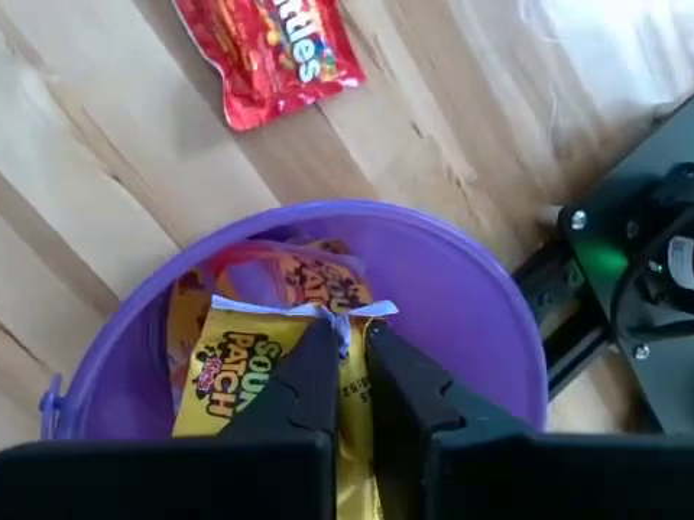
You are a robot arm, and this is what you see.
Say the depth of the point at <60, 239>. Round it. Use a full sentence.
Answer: The point at <60, 239> appears at a camera distance of 0.20 metres.
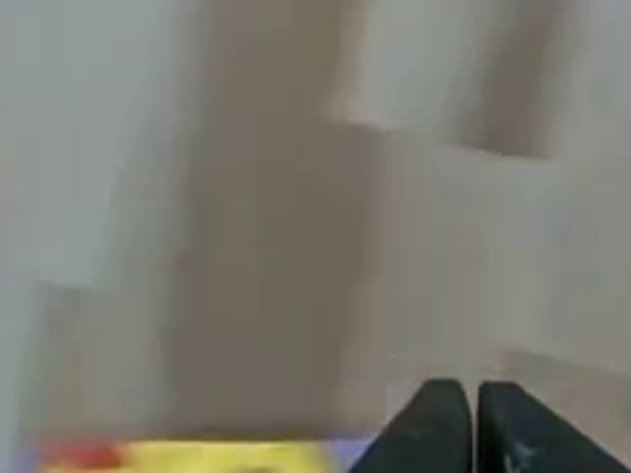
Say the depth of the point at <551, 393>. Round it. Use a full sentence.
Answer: The point at <551, 393> appears at a camera distance of 0.20 metres.
